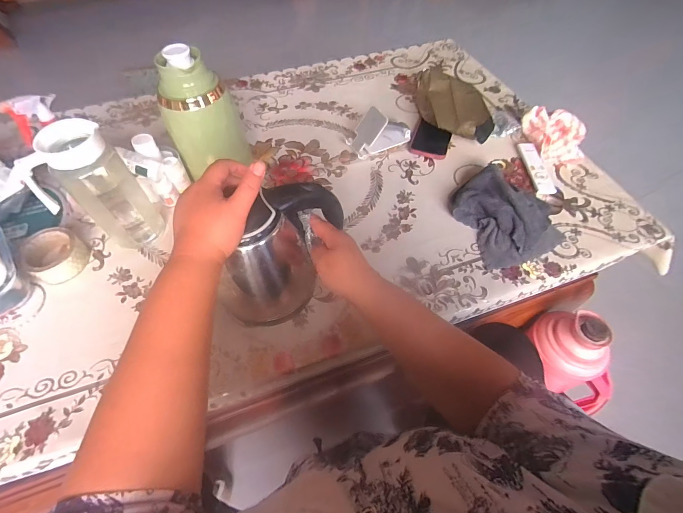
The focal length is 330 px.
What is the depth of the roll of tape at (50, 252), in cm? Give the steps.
Edge pixels: (19, 255), (91, 255)
Actual span ≈ 12.0 cm
Apparent span = 91 - 19 = 72 px
Depth = focal length · actual span / apparent span = 330 · 12.0 / 72 = 55.0 cm
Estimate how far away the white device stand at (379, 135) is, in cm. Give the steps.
Edge pixels: (362, 117), (407, 142)
Actual span ≈ 11.1 cm
Apparent span = √((407 - 362)² + (142 - 117)²) = 51 px
Depth = focal length · actual span / apparent span = 330 · 11.1 / 51 = 71.8 cm
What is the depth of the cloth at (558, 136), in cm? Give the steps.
Edge pixels: (522, 130), (586, 130)
Actual span ≈ 14.6 cm
Apparent span = 586 - 522 = 64 px
Depth = focal length · actual span / apparent span = 330 · 14.6 / 64 = 75.3 cm
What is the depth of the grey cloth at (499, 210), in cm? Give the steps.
Edge pixels: (477, 173), (532, 260)
Actual span ≈ 19.3 cm
Apparent span = √((532 - 477)² + (260 - 173)²) = 103 px
Depth = focal length · actual span / apparent span = 330 · 19.3 / 103 = 61.8 cm
